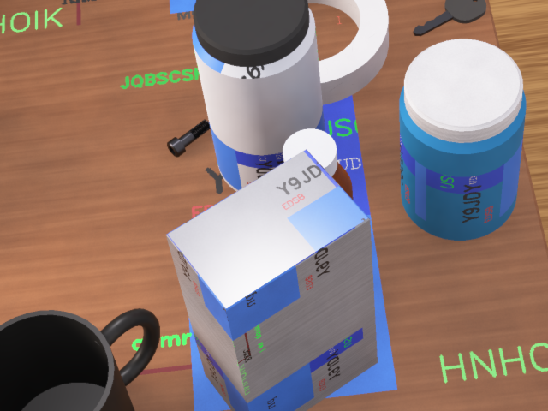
Calculate the distance from the mug at pixel (70,361) to the jar at pixel (256,80). In inches, please. Roughly is fine. Answer: 8 inches
What's the camera depth reading for the key at pixel (455,13)? In inches, please. Roughly is fine. Answer: 38 inches
Which is the more faraway one, the mug at pixel (70,361) or the box at pixel (280,288)? Answer: the mug
